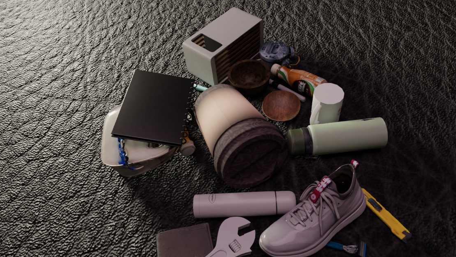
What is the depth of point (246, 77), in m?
1.050
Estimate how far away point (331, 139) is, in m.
0.875
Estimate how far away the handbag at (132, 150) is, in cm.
92.7
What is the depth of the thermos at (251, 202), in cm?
83.3
